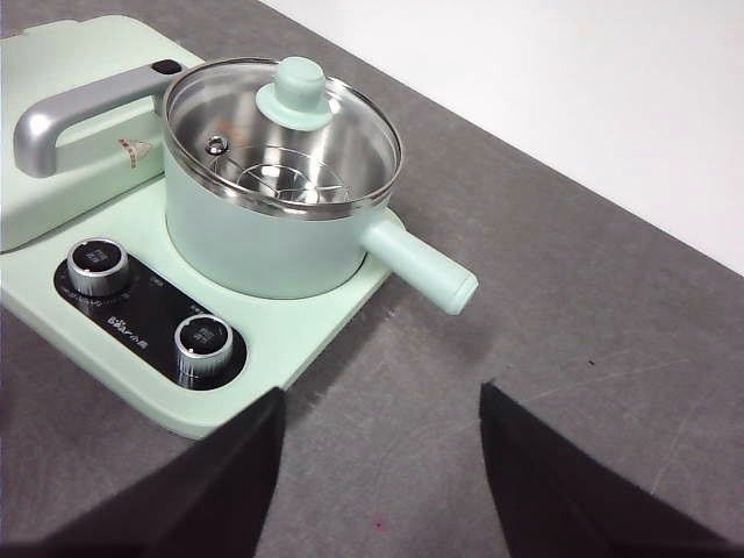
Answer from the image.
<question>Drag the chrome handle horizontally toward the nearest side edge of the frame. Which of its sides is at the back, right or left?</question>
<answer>Right</answer>
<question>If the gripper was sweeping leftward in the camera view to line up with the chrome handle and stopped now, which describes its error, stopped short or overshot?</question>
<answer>Stopped short</answer>
